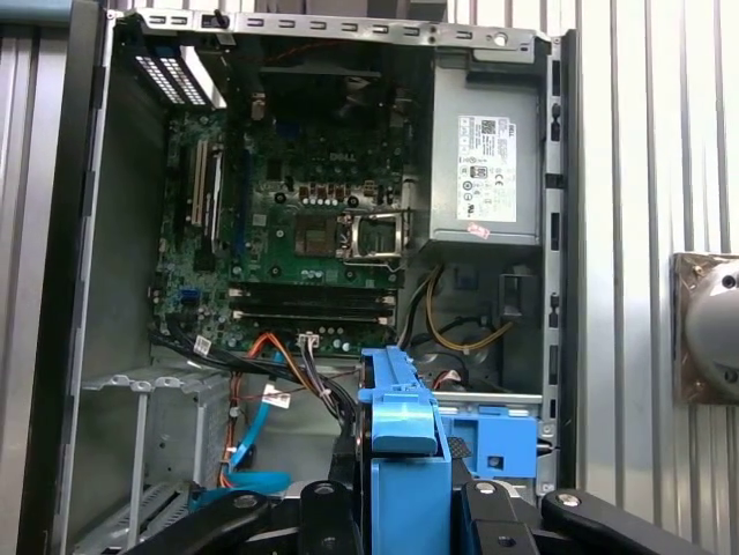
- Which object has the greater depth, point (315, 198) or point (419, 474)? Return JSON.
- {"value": "point (315, 198)"}
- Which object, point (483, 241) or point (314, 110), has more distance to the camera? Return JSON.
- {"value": "point (314, 110)"}
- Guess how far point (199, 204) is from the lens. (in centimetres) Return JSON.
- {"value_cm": 45.1}
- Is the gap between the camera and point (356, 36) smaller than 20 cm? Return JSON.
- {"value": false}
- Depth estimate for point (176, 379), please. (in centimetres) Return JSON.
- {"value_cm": 31.3}
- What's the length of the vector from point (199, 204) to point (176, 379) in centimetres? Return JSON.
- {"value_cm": 20.3}
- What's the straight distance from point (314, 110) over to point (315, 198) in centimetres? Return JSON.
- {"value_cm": 9.5}
